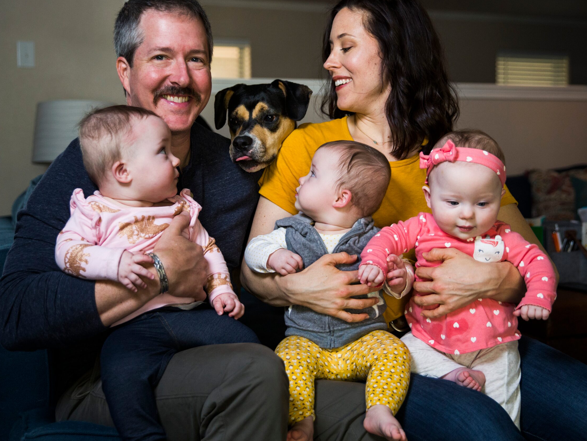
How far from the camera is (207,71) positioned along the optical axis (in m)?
1.46

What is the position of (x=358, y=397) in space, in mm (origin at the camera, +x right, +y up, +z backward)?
(147, -402, -1237)

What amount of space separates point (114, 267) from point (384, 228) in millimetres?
659

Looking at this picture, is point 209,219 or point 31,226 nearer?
point 31,226

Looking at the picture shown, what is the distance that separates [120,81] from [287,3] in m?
5.08

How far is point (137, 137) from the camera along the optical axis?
122 cm

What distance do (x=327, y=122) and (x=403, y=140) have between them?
255 mm

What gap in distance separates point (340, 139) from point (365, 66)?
227 mm

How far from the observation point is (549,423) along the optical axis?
1296mm

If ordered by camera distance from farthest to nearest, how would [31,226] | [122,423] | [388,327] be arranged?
[388,327], [31,226], [122,423]

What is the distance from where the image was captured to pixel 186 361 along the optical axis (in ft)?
3.75

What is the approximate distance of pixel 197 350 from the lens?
117 cm

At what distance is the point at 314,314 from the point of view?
1.35 metres

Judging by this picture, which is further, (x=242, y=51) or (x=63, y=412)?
(x=242, y=51)

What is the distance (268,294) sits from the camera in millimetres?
1435

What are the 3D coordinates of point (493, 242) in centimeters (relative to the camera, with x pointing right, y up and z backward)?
(50, -6, -137)

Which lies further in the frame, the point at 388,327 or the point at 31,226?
the point at 388,327

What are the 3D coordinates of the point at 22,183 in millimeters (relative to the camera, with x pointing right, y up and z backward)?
(-1659, 228, -3287)

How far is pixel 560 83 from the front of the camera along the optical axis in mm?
9216

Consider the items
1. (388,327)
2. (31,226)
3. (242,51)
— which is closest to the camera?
(31,226)

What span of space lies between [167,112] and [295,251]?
489mm

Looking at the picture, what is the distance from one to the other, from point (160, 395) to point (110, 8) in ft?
9.33

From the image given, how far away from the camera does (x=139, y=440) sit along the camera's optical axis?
106 cm
